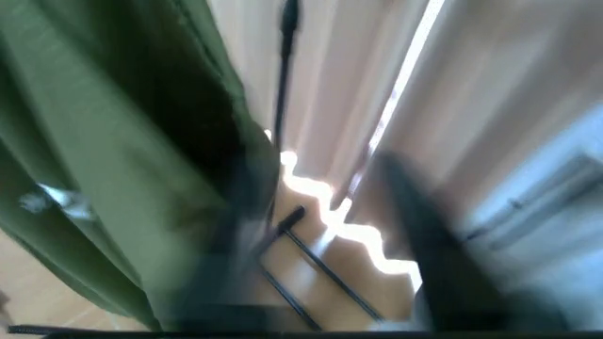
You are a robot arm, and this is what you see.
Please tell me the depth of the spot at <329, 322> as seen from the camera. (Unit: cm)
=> The spot at <329, 322> lies at roughly 89.2 cm from the camera.
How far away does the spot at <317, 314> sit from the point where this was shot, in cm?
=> The spot at <317, 314> sits 90.5 cm from the camera.
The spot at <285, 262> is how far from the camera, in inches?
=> The distance from the camera to the spot at <285, 262> is 38.8 in.
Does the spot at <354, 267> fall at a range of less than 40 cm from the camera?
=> No.
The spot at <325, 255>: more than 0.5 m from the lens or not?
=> Yes.
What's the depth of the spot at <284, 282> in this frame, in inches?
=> The camera is separated from the spot at <284, 282> by 37.4 in.
